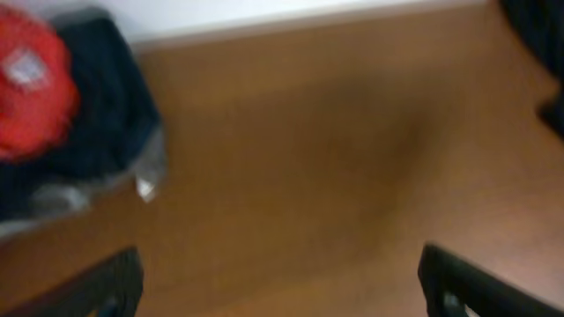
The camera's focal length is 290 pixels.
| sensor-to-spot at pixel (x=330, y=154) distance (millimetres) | 417 |
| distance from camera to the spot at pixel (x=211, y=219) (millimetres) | 367 |
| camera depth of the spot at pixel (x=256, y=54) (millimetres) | 479 |
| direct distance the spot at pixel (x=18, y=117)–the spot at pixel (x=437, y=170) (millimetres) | 521 |
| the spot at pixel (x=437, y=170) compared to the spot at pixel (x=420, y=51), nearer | spot at pixel (x=437, y=170) |
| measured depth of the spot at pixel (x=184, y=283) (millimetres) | 335 |
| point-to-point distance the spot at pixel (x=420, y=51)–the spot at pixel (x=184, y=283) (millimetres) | 532 |
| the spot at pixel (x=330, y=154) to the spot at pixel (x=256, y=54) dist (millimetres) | 213 |
